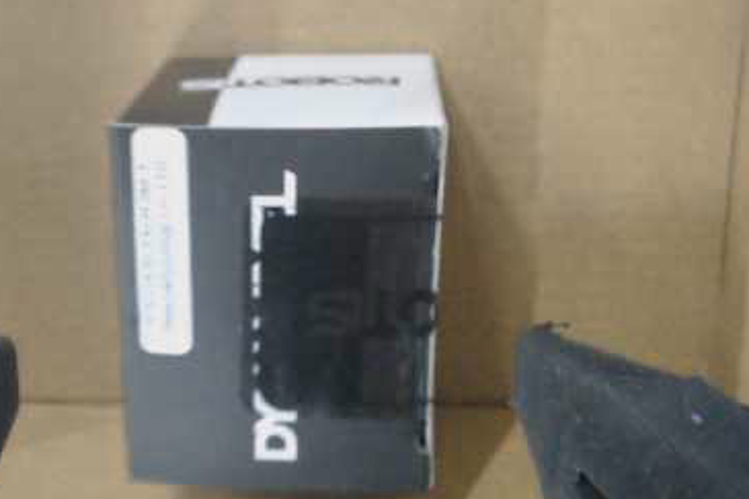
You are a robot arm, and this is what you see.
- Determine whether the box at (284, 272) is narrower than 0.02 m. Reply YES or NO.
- NO
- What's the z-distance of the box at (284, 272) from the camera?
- 193 mm
